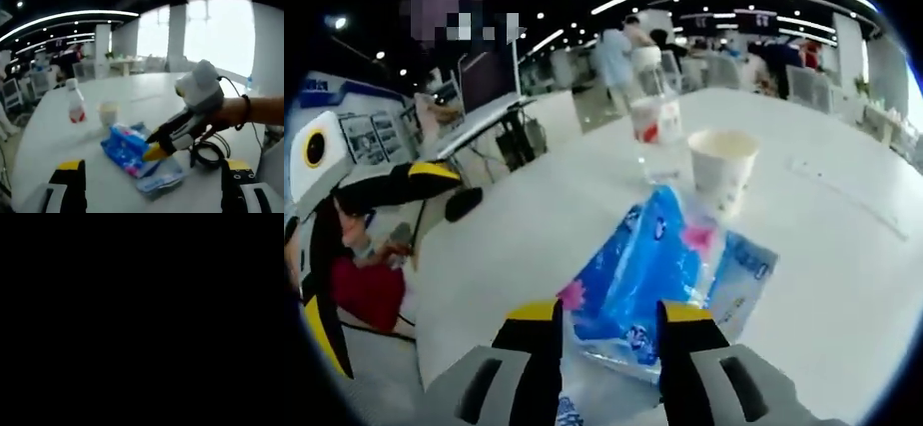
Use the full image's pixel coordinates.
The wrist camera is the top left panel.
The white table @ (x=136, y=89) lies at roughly 74cm from the camera.
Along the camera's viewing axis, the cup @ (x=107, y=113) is 31cm out.
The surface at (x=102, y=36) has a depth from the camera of 473cm.
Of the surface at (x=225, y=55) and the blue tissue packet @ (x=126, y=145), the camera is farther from the surface at (x=225, y=55).
